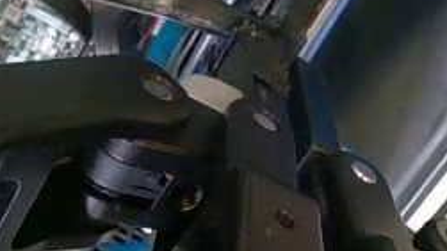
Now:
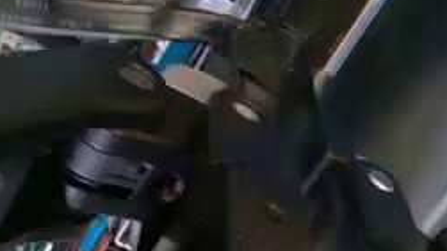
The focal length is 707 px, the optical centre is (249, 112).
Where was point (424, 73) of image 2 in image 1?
[407, 40]
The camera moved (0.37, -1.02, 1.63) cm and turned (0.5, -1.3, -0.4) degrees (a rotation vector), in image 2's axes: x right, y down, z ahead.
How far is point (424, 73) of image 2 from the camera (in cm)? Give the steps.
Same point in image 1: (407, 40)
Lens distortion: small
With the camera's turn undone = (407, 40) rotated by (-0.5, 1.3, 0.4) degrees = (424, 47)
Shift in y = 47 - 73 = -26 px
Pixels from centre = 47 - 112 = -65 px
Depth = (focal length · move down - pixels from centre · move ahead) / shift = (707 · (-1.02) - (-65) · 1.63) / (-26) = (-721.14 - (-105.95)) / (-26) = -615.19 / (-26) = 23.7 cm
